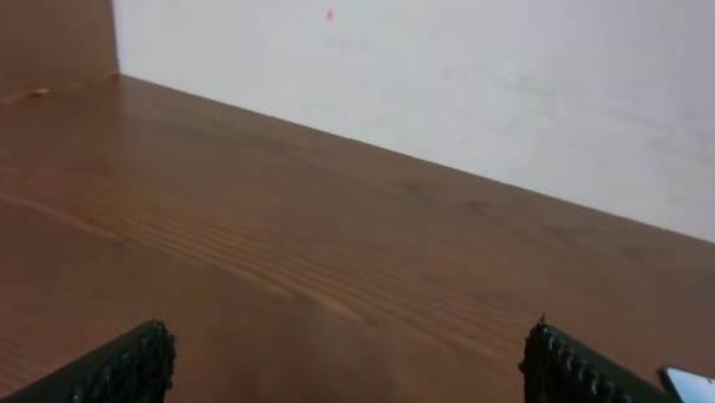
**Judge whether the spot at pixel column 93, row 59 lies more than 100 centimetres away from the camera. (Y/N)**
N

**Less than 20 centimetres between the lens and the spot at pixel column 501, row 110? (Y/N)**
N

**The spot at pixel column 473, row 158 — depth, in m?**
It's about 0.599 metres away.

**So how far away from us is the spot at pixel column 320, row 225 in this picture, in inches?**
Its depth is about 16.5 inches.

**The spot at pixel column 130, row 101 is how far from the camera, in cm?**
Estimated at 58.4 centimetres.

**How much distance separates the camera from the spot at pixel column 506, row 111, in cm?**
55.7 centimetres from the camera.

